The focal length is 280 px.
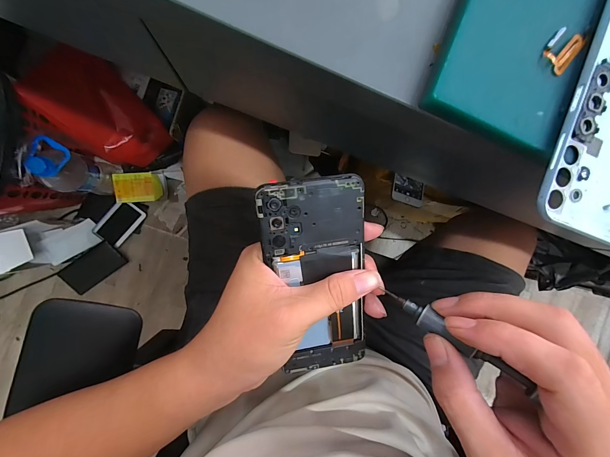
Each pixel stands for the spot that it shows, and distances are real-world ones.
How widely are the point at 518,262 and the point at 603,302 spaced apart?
0.988 metres

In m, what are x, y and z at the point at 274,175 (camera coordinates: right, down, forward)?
(-0.045, -0.078, 0.411)

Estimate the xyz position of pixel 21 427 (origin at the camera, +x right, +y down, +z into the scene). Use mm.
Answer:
(-194, 136, 190)

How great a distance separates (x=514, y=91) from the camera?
154 mm

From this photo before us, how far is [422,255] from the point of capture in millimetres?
499

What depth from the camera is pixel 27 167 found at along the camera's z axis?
0.484 metres

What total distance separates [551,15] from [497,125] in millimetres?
67

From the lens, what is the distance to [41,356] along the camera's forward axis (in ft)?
0.813

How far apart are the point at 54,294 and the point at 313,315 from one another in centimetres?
94.4

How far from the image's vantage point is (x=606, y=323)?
1.071 meters

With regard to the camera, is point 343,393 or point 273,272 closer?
point 273,272

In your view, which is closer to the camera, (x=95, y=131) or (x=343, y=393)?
(x=343, y=393)

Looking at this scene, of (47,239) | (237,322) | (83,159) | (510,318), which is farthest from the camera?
(47,239)

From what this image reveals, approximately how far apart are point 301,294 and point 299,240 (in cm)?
3.6

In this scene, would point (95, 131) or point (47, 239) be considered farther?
point (47, 239)

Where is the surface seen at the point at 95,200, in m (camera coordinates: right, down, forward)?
(-0.581, -0.078, 0.769)

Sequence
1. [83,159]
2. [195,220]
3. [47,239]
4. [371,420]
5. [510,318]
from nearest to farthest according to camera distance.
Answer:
1. [510,318]
2. [371,420]
3. [195,220]
4. [83,159]
5. [47,239]

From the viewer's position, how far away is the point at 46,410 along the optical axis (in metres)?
0.198

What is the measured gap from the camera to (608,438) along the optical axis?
121 mm

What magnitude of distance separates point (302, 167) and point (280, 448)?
0.514 m

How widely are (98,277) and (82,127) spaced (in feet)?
1.397

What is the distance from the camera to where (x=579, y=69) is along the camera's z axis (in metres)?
0.154

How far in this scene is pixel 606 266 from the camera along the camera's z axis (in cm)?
55.1
